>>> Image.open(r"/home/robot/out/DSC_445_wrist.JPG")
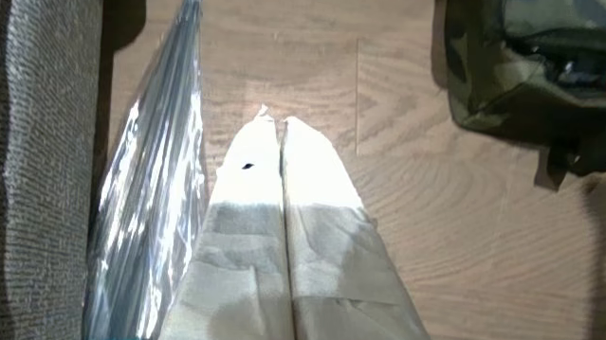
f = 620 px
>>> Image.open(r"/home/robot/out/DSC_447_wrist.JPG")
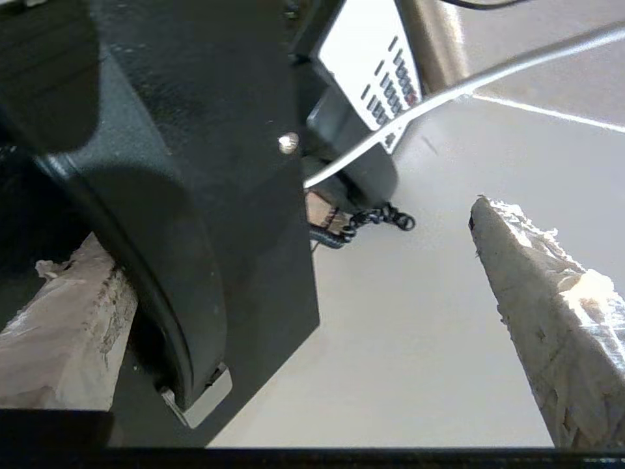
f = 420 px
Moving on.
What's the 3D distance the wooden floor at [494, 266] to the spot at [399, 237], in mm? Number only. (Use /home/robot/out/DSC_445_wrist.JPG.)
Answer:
101
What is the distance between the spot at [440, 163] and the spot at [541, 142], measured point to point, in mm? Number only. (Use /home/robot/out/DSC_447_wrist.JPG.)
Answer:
94
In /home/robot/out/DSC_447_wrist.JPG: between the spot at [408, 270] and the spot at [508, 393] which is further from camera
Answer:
spot at [408, 270]
